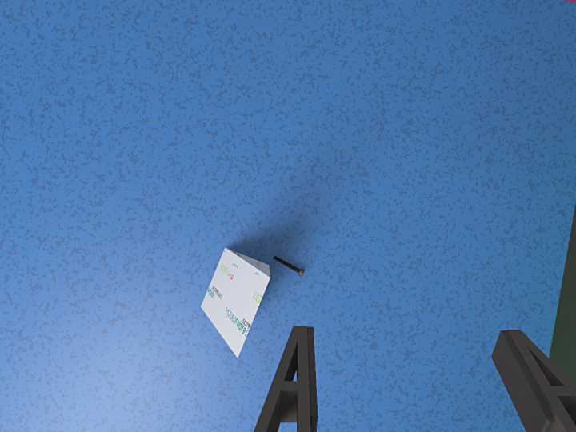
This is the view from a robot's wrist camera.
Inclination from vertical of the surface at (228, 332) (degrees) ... 22°
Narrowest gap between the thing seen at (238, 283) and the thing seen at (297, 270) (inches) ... 0.3 inches
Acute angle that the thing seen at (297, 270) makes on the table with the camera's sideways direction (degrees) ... 29°
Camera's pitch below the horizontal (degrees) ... 87°
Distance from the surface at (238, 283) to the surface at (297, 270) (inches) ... 3.2 inches
